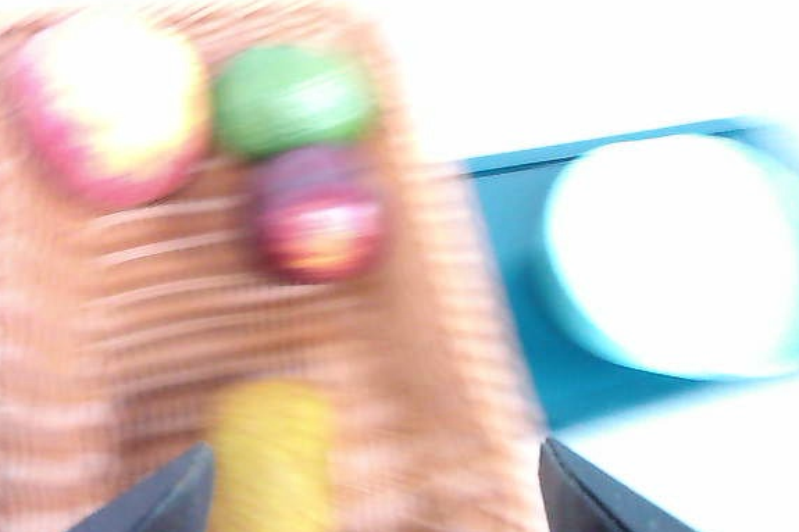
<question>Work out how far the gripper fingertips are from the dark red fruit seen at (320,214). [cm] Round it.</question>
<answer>About 15cm.</answer>
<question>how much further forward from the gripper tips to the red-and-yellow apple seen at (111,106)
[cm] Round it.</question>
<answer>16cm along the approach axis.</answer>
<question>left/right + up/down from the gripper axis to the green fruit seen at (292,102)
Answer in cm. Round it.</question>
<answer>Go 4cm to the left and 6cm up.</answer>
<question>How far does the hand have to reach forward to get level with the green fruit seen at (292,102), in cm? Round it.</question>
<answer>The green fruit seen at (292,102) is 19cm ahead.</answer>
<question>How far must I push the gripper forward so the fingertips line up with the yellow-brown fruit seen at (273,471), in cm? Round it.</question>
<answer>9cm in the pointing direction.</answer>
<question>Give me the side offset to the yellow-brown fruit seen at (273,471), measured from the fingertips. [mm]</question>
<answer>Looks like 39mm to the left.</answer>
